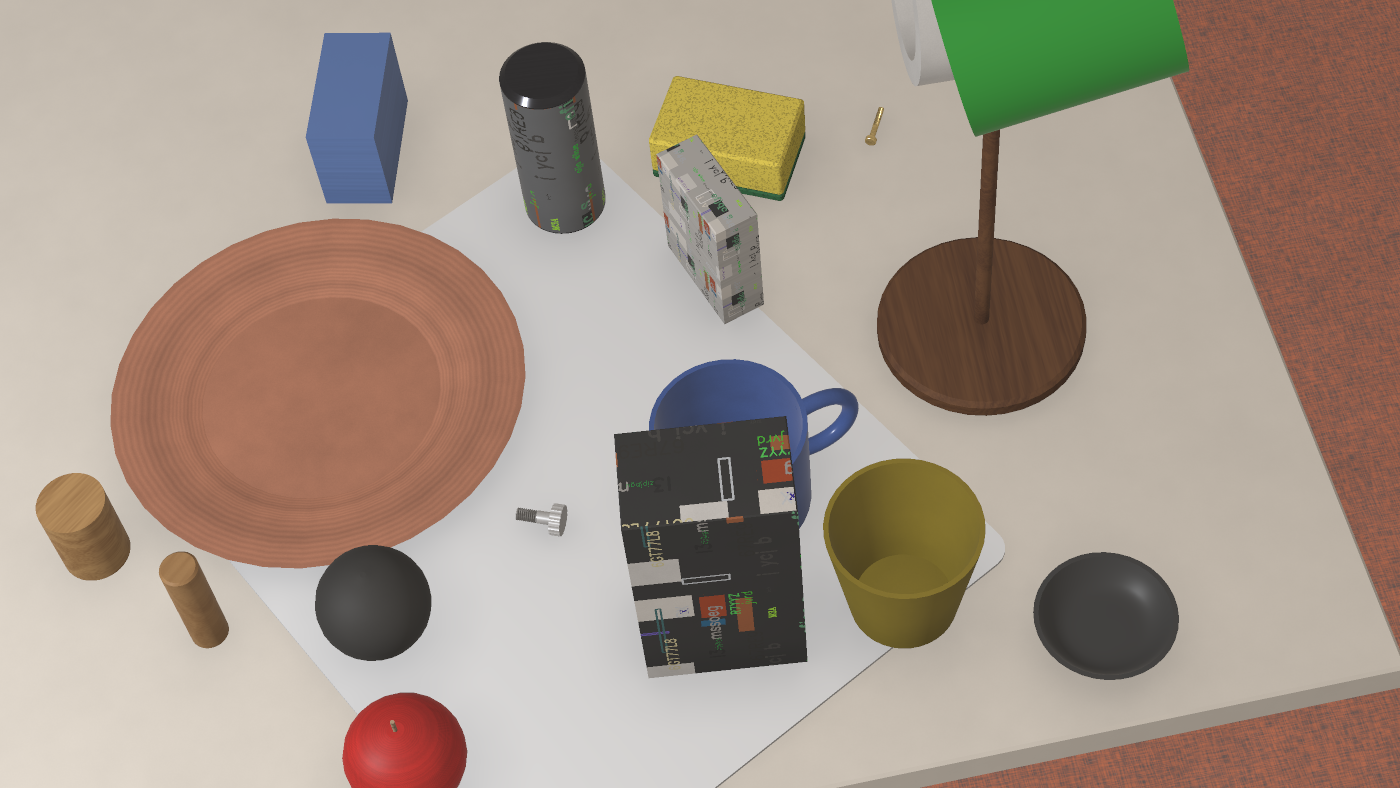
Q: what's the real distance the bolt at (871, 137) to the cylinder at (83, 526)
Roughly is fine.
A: 0.6 meters
